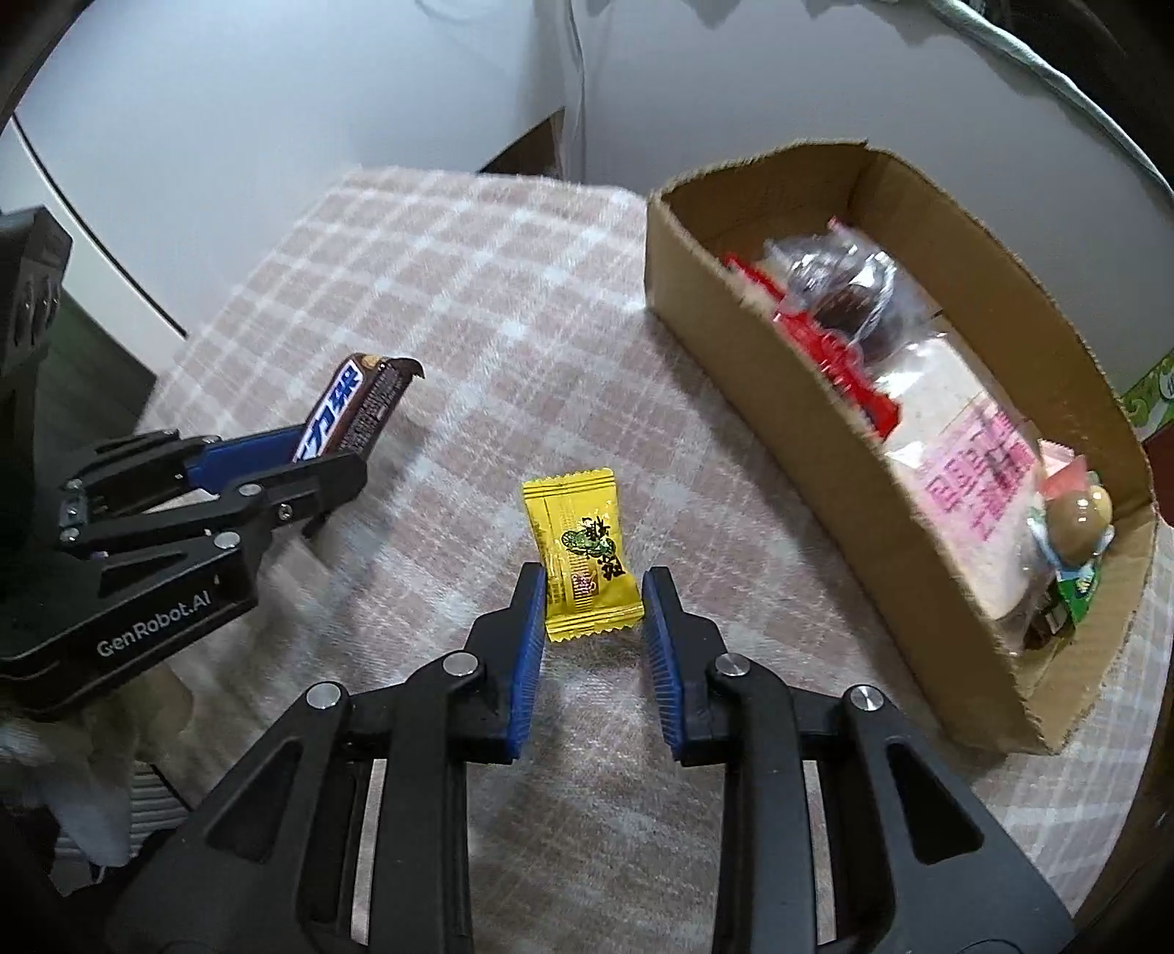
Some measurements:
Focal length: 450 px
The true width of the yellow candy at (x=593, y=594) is 2.2 centimeters.
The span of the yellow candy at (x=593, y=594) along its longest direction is 4.5 centimeters.
